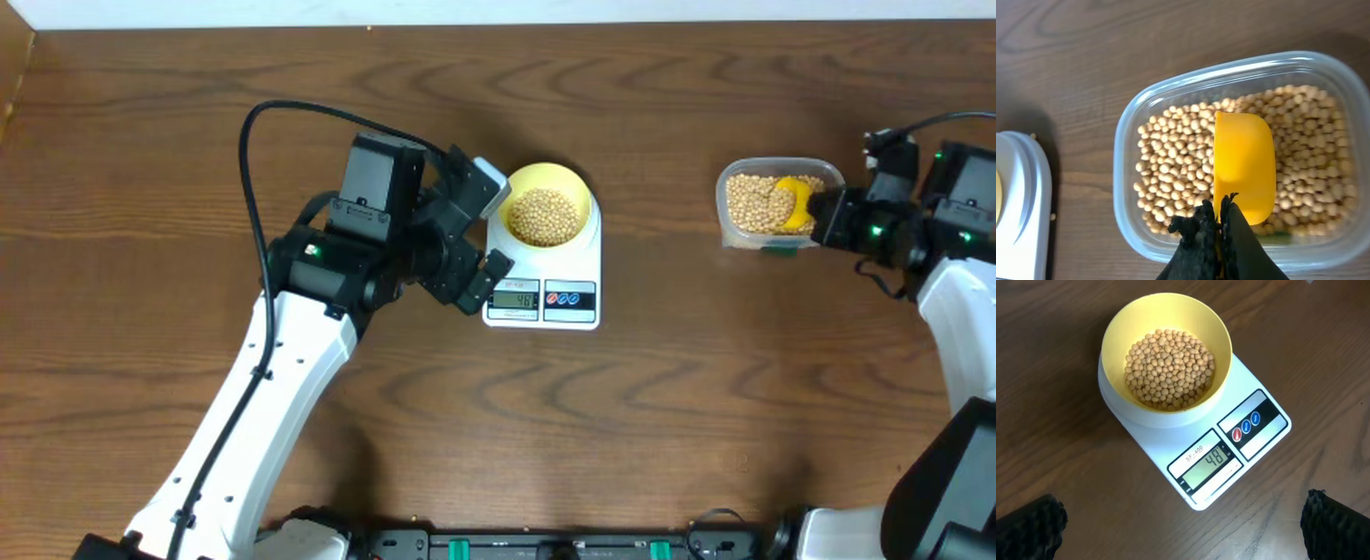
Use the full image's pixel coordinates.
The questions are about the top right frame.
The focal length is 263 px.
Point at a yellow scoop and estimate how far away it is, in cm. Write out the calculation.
Pixel: (1243, 164)
Edges: (1213, 168), (1275, 168)
Apparent span = 1275 - 1213 = 62 px
True span ≈ 3.0 cm
Depth = focal length × true span / apparent span = 263 × 3.0 / 62 = 12.7 cm
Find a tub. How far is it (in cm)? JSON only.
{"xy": [1129, 135], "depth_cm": 18.8}
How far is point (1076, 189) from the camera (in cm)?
28.8
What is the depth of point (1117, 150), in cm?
18.5
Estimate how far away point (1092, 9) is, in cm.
33.4
